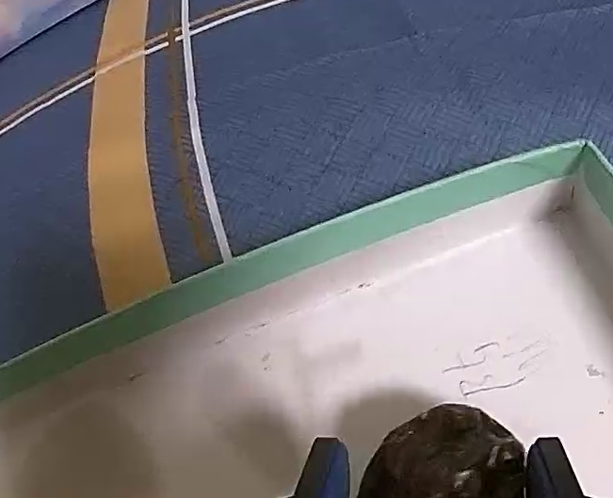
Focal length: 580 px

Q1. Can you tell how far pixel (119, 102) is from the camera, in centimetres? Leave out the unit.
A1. 23.0

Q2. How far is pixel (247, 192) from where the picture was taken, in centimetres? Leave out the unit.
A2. 18.7

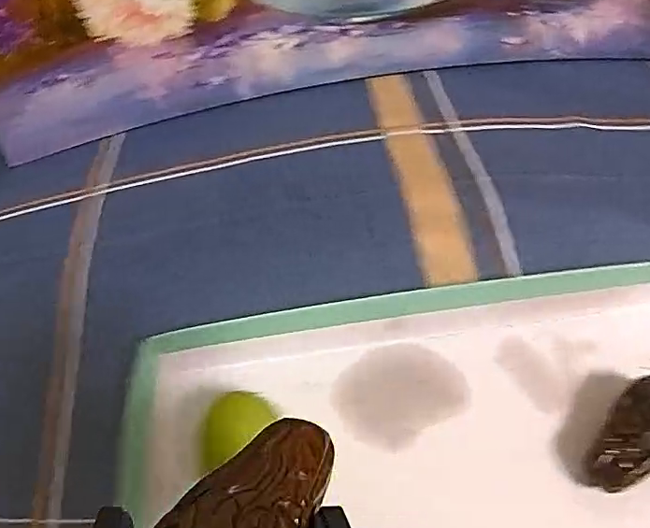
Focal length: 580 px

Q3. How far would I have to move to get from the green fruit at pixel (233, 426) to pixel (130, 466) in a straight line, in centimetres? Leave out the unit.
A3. 5.1

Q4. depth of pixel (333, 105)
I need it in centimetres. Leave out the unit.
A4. 39.1

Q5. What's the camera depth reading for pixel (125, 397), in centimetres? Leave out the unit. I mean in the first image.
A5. 17.1

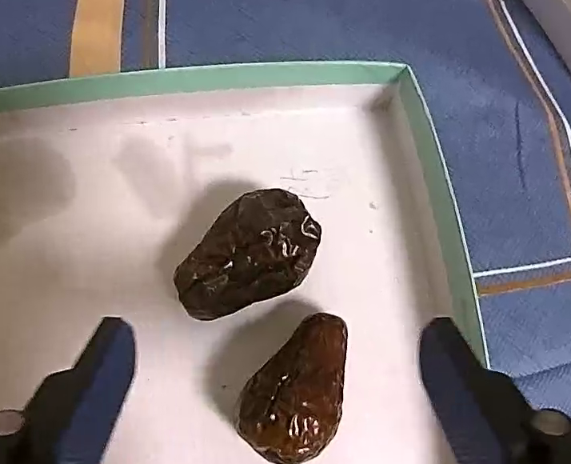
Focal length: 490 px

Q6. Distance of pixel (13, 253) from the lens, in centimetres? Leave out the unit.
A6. 18.2

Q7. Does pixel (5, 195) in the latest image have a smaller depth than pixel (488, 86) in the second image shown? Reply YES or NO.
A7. YES

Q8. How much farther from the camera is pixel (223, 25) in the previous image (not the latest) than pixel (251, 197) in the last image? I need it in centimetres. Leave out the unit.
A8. 20.3

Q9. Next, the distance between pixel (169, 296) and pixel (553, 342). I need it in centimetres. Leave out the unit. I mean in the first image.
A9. 10.3

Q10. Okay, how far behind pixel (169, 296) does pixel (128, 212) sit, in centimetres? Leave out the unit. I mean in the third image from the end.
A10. 4.5

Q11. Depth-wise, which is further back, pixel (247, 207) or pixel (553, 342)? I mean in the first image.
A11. pixel (247, 207)

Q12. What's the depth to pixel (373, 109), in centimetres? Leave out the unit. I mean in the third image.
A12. 21.8

